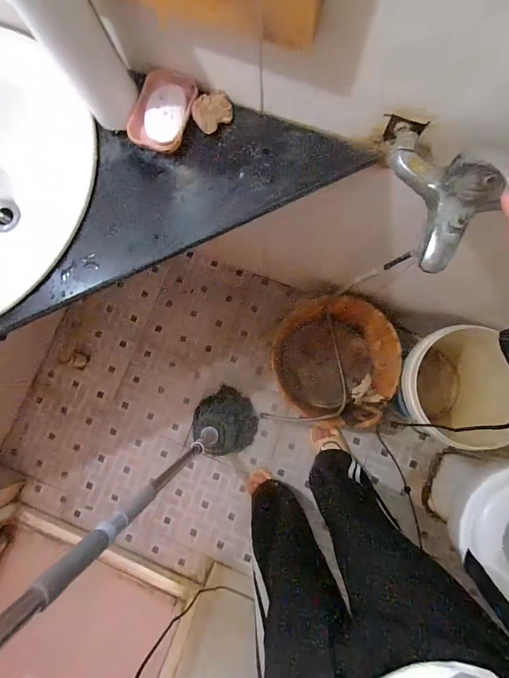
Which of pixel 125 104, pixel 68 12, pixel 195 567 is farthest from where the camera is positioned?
pixel 195 567

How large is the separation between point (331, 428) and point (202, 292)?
66.8cm

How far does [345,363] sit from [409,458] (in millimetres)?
407

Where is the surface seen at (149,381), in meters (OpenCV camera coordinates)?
(-0.387, 0.156, 1.233)

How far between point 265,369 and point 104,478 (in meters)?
0.698

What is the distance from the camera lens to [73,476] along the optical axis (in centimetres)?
119.5

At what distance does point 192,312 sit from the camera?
122.8cm

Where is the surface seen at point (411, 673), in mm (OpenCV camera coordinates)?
(164, 350, 348)

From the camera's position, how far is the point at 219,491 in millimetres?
1171

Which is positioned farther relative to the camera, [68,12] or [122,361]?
[122,361]

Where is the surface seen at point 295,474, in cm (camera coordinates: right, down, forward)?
(14.2, 46.9, 115.6)

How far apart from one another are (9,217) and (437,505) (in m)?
1.430

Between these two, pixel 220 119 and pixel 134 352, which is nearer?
pixel 220 119

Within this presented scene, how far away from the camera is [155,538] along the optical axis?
1.142 m

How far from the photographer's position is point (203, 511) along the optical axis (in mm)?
1161

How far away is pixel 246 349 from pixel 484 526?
0.822 metres

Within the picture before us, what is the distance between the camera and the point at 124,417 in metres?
1.220

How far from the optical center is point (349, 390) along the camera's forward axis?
3.686 ft

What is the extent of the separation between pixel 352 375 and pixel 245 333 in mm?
401

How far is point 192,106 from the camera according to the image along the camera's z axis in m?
0.438

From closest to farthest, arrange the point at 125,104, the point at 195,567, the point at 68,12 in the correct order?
the point at 68,12, the point at 125,104, the point at 195,567

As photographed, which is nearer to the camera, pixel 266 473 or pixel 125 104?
pixel 125 104

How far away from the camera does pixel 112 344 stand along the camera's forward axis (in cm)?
124.5
